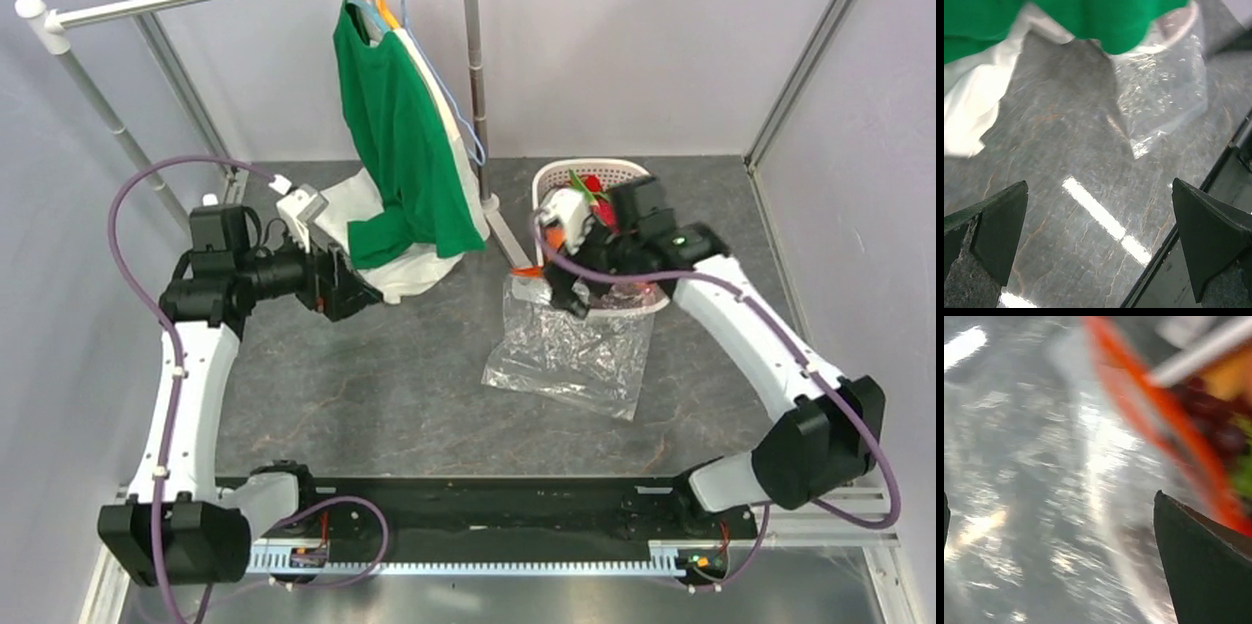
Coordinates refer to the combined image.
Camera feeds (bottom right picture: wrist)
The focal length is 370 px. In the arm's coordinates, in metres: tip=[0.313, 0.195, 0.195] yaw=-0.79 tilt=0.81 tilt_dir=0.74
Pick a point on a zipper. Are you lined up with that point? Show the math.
Zipper: at (1151, 412)
Going straight down, the gripper lands at: (1044, 467)
Offset right in the image ≈ 0.069 m
Offset up in the image ≈ 0.044 m
Image right, in the arm's axes = (cos(yaw), sin(yaw)) = (cos(-0.79), sin(-0.79)) = (0.704, -0.710)
Image up, in the arm's axes = (-sin(yaw), cos(yaw)) = (0.710, 0.704)
Move = offset right · image right + offset up · image up = 0.069 · (0.704, -0.710) + 0.044 · (0.710, 0.704) = (0.080, -0.018) m
New position = tip + move = (0.313, 0.195) + (0.080, -0.018) = (0.393, 0.177) m
Length of the move = √(0.080² + (-0.018)²) = 0.082 m
Lined up (within 0.02 m)? 0.082 ≥ 0.02, so no
